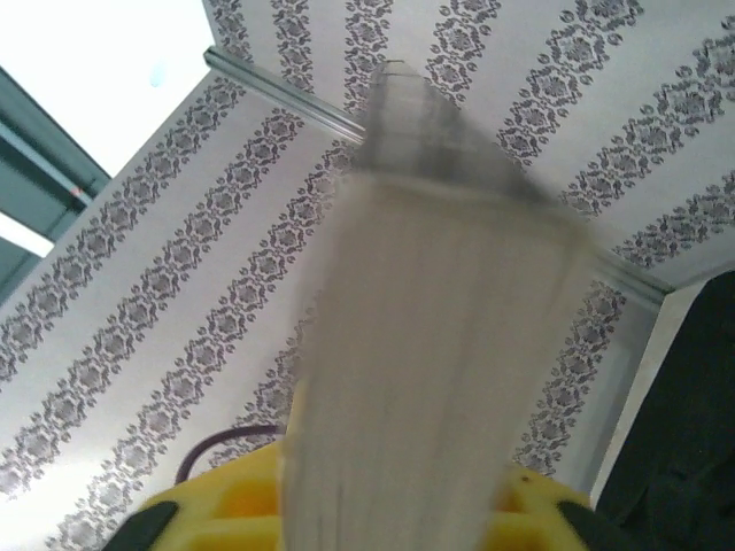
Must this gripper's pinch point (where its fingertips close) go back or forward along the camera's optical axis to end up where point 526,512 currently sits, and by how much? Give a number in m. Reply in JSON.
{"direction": "back", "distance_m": 0.031}

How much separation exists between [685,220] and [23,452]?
1.019 metres

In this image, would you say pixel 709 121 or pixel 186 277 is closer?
pixel 709 121

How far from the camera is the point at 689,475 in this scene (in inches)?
13.41

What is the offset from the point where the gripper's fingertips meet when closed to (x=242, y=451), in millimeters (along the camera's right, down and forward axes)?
(-192, 227, 596)

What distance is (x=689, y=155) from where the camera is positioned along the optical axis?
21.39 inches

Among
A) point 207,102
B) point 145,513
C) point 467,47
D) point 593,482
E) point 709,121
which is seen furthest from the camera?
point 207,102

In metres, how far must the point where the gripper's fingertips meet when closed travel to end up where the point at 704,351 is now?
0.434

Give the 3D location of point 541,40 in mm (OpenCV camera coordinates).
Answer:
(201, -278, 518)

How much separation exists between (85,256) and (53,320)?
0.115 meters

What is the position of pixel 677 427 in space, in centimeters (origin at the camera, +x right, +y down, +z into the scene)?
(26.6, 12.6, 38.4)

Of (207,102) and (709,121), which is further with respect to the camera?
(207,102)

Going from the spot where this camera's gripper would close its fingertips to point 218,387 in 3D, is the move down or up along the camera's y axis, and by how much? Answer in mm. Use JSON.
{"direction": "down", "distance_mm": 134}

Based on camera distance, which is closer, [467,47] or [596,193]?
[467,47]

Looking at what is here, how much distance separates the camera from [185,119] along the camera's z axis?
2.735 ft

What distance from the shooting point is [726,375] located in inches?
14.29

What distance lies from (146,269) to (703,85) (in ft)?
2.624

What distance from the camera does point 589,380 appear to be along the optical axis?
750mm

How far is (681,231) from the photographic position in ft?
2.137

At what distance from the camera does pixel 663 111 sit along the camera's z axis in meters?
0.515

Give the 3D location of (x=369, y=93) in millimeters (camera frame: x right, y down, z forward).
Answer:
(2, -314, 757)

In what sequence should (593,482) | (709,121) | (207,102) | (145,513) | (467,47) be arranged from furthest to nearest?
1. (207,102)
2. (593,482)
3. (467,47)
4. (709,121)
5. (145,513)

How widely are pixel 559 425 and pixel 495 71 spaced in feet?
1.792

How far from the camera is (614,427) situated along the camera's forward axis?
0.686 m

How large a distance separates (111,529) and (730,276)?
2.732 feet

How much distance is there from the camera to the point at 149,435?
0.684 m

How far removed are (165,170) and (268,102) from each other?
8.98 inches
